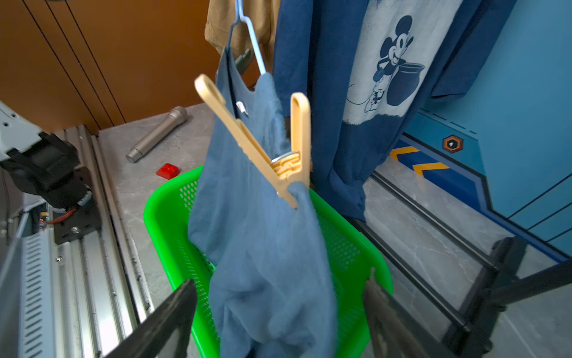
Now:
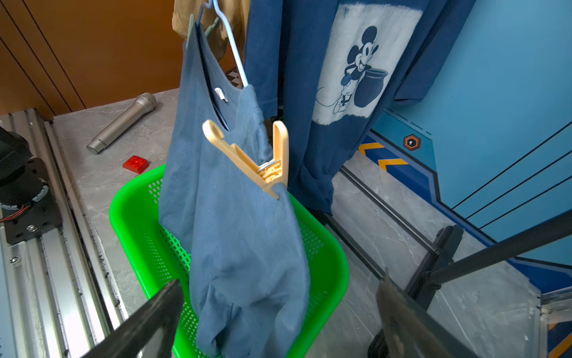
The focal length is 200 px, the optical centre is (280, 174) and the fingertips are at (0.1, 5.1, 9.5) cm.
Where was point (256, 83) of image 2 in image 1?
[286, 74]
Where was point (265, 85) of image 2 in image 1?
[294, 78]
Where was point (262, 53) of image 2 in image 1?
[292, 44]
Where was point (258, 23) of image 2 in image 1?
[290, 12]
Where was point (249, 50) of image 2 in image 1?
[279, 42]
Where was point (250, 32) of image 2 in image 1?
[281, 24]
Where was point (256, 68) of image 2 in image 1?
[286, 59]
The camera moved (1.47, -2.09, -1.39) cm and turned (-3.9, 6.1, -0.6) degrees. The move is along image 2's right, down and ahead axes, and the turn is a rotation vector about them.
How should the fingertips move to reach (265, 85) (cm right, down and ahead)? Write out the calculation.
Match in image 1: (294, 78)
Lens distortion: small
With the camera's turn undone = (294, 78) rotated by (3.9, -6.1, 0.6) degrees = (274, 61)
Parallax in y = 61 − 85 = -24 px
Pixels from centre = 61 − 174 = -113 px
Depth = (focal length × move down − pixels from centre × move ahead) / parallax = (200 × (-2.09) − (-113) × (-1.39)) / (-24) = (-418 − 157.07) / (-24) = -575.07 / (-24) = 24.0 cm
Right of the camera ≈ -1.7 cm
Down from the camera ≈ -9.9 cm
From the fingertips = (right, down, depth) − fingertips = (-1.7, -9.9, 24.0) − (0.1, 5.1, 9.5) = (-1.8, -15.0, 14.5) cm
Is that point where the fingertips would close? no
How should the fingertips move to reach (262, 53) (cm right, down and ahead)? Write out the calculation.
Match in image 1: (292, 44)
Lens distortion: small
With the camera's turn undone = (292, 44) rotated by (3.9, -6.1, 0.6) degrees = (272, 24)
Parallax in y = 24 − 53 = -29 px
Pixels from centre = 24 − 174 = -150 px
Depth = (focal length × move down − pixels from centre × move ahead) / parallax = (200 × (-2.09) − (-150) × (-1.39)) / (-29) = (-418 − 208.5) / (-29) = -626.5 / (-29) = 21.6 cm
Right of the camera ≈ -1.9 cm
Down from the camera ≈ -12.2 cm
From the fingertips = (right, down, depth) − fingertips = (-1.9, -12.2, 21.6) − (0.1, 5.1, 9.5) = (-2.0, -17.3, 12.1) cm
Is that point where the fingertips would close? no
